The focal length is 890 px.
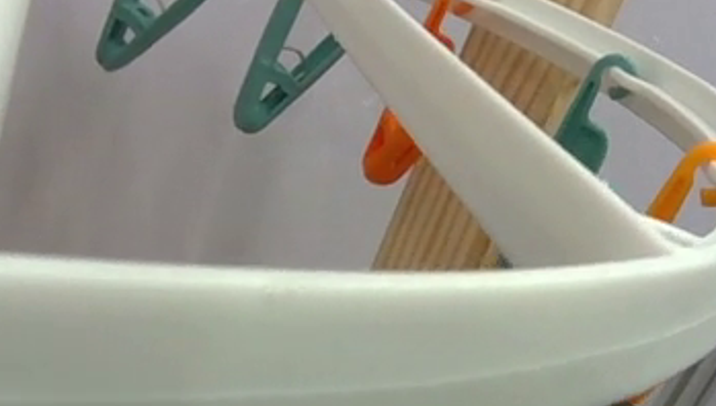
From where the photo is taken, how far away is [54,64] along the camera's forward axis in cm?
44.2

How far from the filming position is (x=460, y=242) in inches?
12.74

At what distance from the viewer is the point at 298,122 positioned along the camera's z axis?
514 mm

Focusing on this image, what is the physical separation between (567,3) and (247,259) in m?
0.292

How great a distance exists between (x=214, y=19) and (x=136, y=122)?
2.62 inches

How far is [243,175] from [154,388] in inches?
18.01

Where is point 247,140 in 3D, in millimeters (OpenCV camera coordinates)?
(-61, -34, 505)

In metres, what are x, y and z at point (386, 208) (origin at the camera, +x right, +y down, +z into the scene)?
(0.019, 0.004, 0.568)

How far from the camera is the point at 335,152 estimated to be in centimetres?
53.3

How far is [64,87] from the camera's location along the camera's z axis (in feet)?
1.471

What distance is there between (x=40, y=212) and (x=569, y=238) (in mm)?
407

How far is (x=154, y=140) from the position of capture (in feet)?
1.577

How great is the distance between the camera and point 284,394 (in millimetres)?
63

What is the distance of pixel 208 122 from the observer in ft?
1.605

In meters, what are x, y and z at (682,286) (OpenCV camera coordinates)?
(0.035, 0.009, 0.095)

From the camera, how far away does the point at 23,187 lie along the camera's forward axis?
460 mm

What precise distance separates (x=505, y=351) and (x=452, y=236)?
0.824 feet
